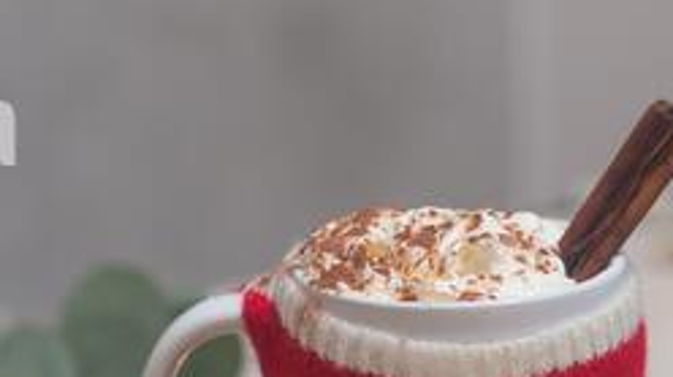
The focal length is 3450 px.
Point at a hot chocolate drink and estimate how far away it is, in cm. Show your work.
Position in the image: (432, 256)
Endpoints: (289, 259), (557, 253)
Apparent size = √((557 - 289)² + (259 - 253)²) = 268 px
Actual size ≈ 6.5 cm
Depth = focal length × actual size / apparent size = 3450 × 6.5 / 268 = 83.7 cm
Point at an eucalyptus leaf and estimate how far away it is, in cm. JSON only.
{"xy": [112, 348], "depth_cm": 108.8}
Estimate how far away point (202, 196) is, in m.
1.418
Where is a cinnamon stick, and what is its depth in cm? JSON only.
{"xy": [628, 191], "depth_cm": 84.1}
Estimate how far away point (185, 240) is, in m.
1.424
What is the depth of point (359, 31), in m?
1.450
